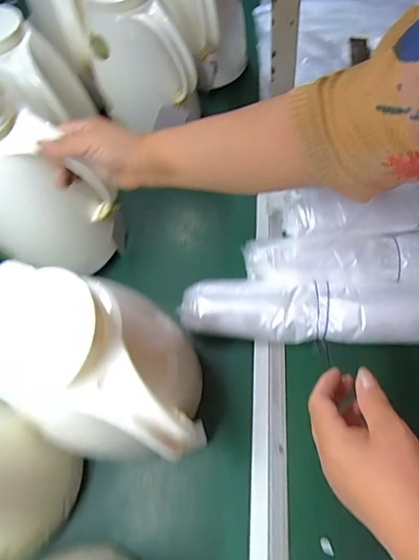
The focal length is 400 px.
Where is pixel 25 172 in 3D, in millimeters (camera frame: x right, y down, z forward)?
(-195, -118, 436)

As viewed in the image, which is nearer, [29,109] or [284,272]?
[29,109]

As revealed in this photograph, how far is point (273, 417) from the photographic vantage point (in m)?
0.515

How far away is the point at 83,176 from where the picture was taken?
44.5 centimetres

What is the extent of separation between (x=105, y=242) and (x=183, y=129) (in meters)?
0.228

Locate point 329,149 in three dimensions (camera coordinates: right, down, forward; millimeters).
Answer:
(114, -125, 358)

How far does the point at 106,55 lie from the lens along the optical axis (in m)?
0.559

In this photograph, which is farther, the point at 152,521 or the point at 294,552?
the point at 152,521

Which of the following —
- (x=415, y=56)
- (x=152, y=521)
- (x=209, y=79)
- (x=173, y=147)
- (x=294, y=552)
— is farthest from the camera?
(x=209, y=79)

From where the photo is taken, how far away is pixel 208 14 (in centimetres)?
62.0

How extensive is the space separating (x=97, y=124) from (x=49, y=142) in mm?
51

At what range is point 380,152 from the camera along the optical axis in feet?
1.063

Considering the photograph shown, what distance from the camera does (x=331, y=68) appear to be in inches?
28.30

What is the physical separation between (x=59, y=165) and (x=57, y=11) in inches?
13.18

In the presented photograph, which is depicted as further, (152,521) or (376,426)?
(152,521)

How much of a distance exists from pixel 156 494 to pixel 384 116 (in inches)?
19.19

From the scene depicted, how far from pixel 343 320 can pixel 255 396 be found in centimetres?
14.8

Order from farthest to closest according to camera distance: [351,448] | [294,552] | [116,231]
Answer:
[116,231]
[294,552]
[351,448]

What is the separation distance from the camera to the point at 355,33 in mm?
769

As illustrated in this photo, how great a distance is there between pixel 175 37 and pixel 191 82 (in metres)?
0.068

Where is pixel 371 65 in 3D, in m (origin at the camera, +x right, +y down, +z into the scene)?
(0.133, -0.175, 0.295)

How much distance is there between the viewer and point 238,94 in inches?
30.07

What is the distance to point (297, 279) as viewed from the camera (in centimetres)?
52.9
